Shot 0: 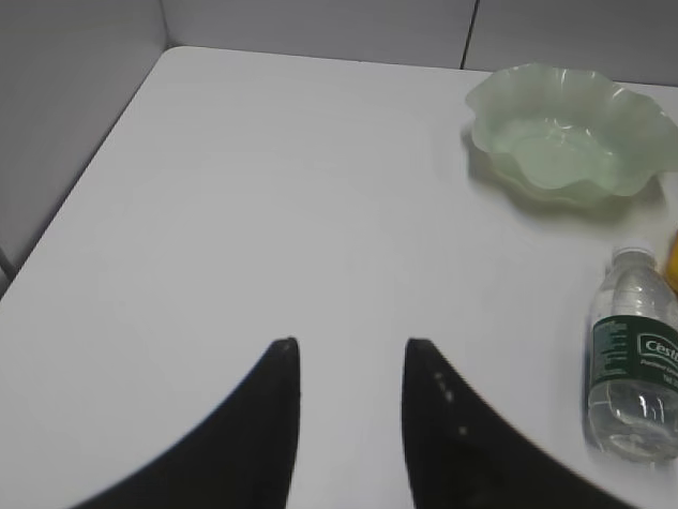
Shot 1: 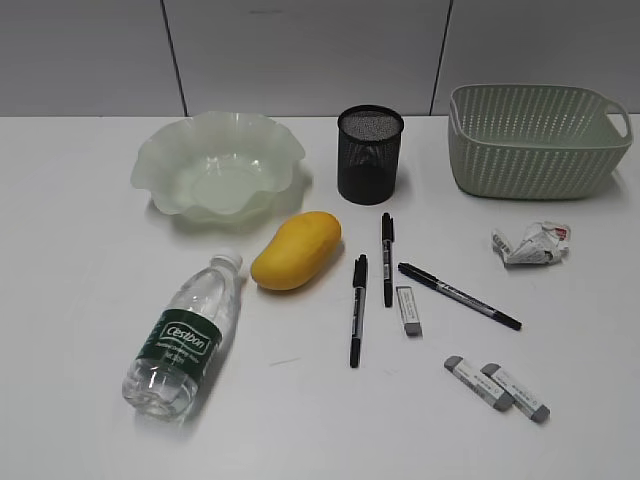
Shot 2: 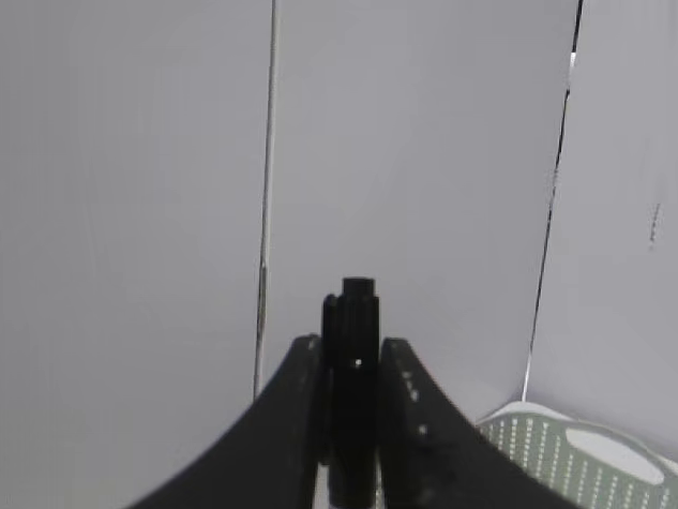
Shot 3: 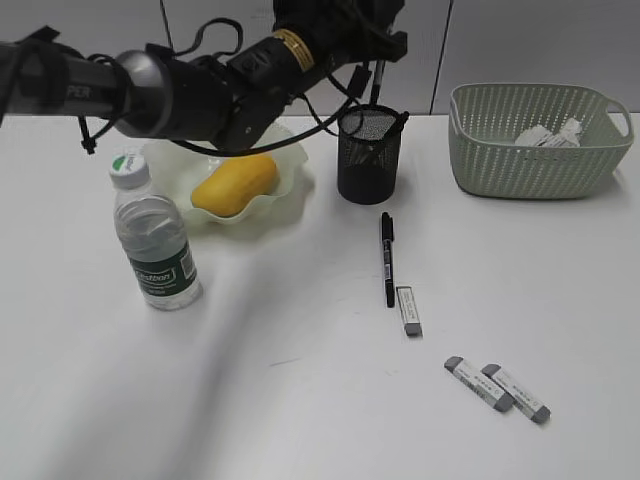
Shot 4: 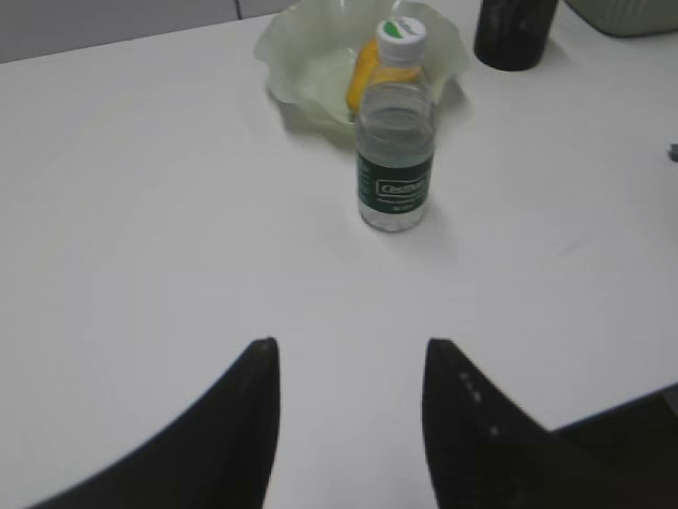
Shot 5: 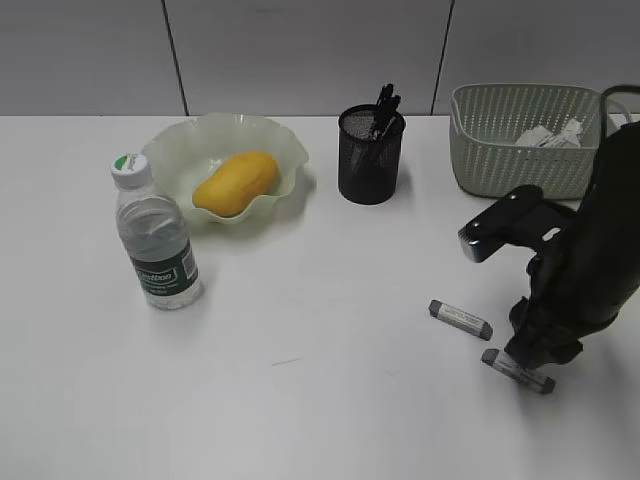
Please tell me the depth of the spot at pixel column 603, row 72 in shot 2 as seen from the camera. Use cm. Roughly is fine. 60
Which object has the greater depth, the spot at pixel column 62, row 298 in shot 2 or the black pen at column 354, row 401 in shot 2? spot at pixel column 62, row 298 in shot 2
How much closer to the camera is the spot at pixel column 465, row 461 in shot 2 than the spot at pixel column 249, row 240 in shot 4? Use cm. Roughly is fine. 37
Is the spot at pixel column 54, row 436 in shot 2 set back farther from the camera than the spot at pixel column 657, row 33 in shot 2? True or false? false
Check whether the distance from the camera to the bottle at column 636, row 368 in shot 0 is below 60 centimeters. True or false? true
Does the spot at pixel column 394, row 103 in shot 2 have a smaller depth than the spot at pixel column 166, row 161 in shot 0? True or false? true
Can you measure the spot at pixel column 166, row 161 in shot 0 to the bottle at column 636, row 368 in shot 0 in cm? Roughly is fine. 45
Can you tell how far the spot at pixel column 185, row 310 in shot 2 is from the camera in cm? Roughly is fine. 29
